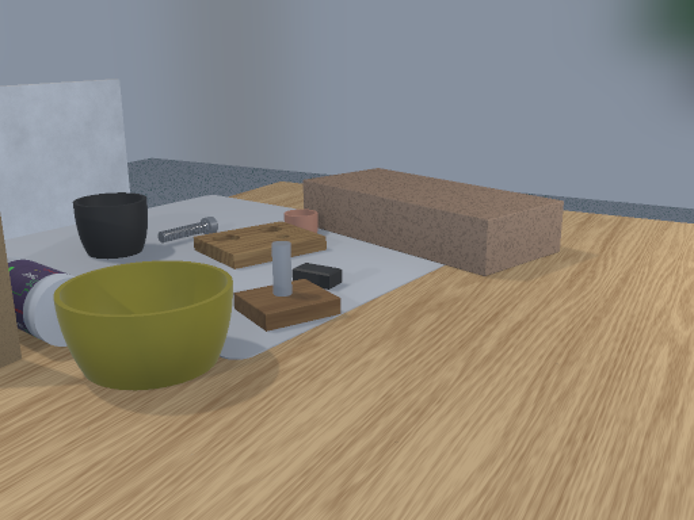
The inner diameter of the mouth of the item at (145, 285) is 101 mm.
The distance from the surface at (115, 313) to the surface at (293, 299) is 126 mm.
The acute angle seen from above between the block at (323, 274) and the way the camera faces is 60°.
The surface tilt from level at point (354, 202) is 90°.
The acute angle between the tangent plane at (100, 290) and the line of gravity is 7°.
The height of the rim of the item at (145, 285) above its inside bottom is 48 mm.
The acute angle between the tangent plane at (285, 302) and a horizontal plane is 3°.
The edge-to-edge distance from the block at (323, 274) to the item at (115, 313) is 121 mm.
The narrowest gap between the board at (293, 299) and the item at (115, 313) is 34 mm.
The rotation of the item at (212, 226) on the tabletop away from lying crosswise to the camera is 50°.
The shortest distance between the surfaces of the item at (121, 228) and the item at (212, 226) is 12 mm.
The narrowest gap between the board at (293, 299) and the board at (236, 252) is 92 mm.
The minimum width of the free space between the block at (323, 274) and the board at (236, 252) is 58 mm.
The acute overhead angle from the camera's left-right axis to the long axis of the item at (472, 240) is 49°.
